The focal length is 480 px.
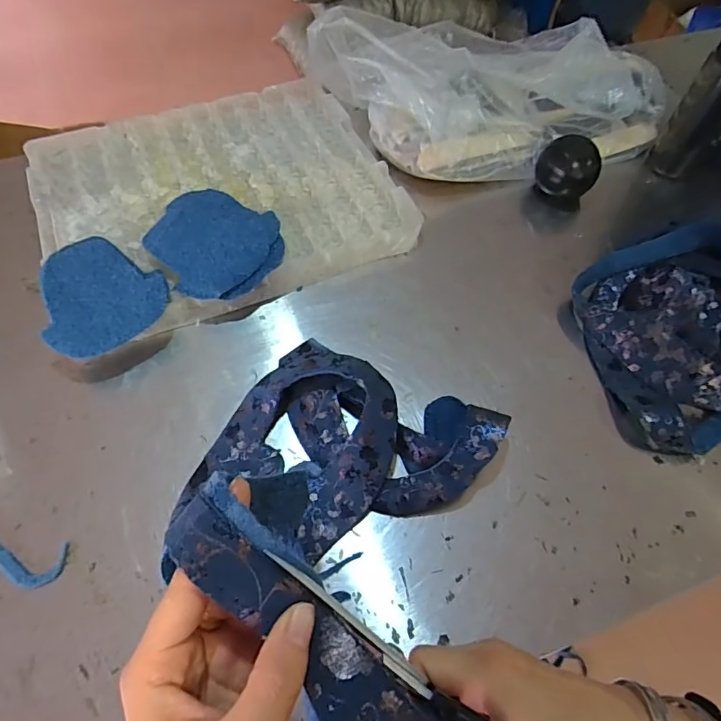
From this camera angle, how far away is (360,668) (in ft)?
0.60

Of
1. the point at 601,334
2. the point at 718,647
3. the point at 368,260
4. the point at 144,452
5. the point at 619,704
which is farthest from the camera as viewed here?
the point at 718,647

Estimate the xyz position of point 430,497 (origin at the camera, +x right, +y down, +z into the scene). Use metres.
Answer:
(0.065, 0.126, 0.441)

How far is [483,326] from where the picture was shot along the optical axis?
0.56m

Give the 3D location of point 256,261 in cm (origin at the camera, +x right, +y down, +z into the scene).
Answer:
(-12.2, -11.6, 56.2)

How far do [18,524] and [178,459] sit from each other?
14.7 cm

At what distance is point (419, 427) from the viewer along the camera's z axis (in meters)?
0.50

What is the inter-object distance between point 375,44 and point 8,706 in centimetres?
84.8

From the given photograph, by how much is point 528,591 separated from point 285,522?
0.770ft

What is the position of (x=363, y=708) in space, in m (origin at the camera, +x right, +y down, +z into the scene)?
(0.001, 0.130, 0.178)

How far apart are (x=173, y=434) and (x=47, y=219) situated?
0.36 metres

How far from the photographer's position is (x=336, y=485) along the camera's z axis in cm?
45.1

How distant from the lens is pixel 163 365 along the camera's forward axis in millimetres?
531

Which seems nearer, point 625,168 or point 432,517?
point 432,517

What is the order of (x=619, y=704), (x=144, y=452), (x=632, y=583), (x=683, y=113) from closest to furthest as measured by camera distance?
(x=619, y=704), (x=632, y=583), (x=144, y=452), (x=683, y=113)

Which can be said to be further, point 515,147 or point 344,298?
point 515,147

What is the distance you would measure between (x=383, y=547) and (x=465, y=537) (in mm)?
76

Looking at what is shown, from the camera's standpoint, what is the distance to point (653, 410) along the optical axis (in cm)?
48.6

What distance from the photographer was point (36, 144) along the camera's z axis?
687 millimetres

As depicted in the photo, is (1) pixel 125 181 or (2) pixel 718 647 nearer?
(1) pixel 125 181

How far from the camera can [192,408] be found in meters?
0.50

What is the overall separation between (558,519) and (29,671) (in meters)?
0.47

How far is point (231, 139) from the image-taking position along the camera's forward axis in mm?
725
